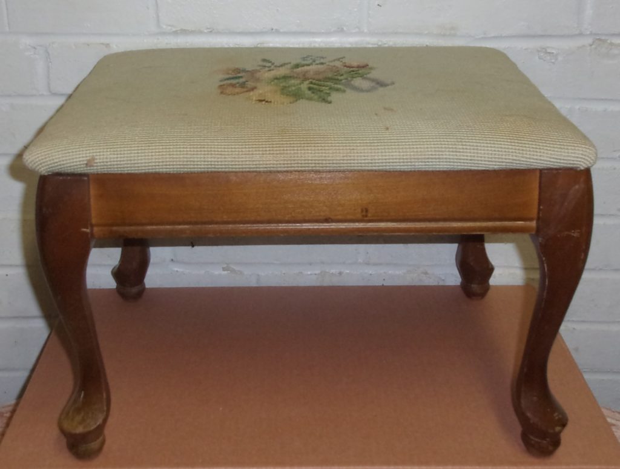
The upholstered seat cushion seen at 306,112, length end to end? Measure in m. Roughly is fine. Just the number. 0.38
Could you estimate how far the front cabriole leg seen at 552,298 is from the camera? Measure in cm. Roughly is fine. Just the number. 84
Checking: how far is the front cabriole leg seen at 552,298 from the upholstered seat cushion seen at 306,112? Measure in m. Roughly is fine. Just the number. 0.24
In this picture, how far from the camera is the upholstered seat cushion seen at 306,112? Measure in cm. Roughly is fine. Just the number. 82
